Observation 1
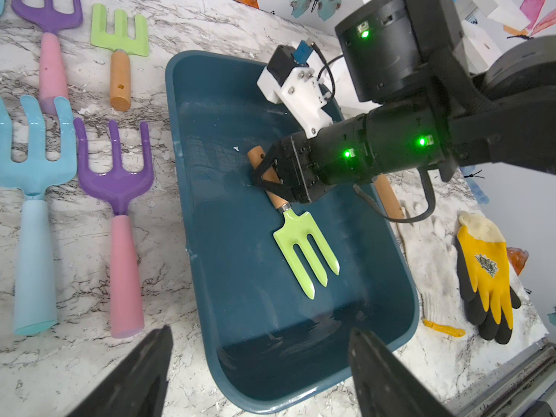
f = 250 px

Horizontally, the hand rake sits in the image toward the left.
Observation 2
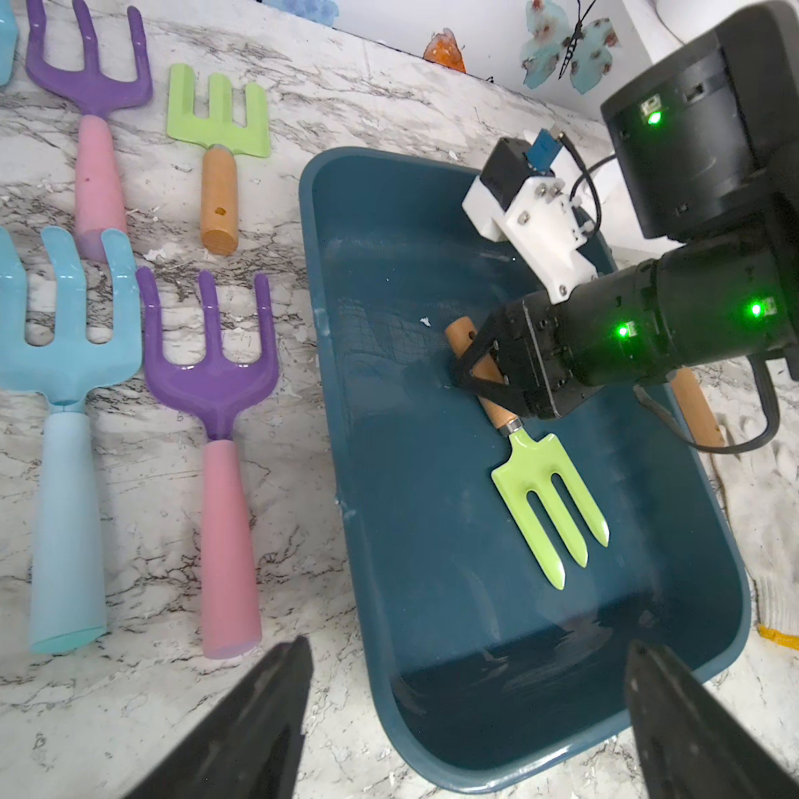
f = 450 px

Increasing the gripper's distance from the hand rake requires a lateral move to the right.
